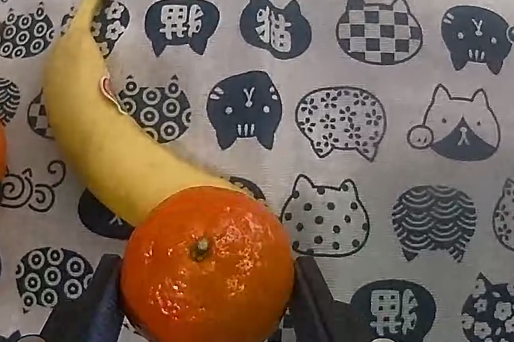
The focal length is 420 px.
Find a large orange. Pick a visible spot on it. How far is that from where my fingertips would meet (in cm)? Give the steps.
Where the fingertips would meet: at (210, 279), depth ≈ 12.9 cm
Large orange: at (207, 268), depth ≈ 9.3 cm
Forward = object depth − fingertip depth = 9.3 − 12.9 = -3.6 cm
Right of the fingertips ≈ -0.1 cm
Down from the fingertips ≈ -1.3 cm
Total distance = √(forward² + right² + down²) = √((-3.6)² + (-0.1)² + (-1.3)²) = 3.8 cm
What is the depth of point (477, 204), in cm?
16.4
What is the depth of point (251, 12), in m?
0.194
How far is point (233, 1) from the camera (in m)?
0.197
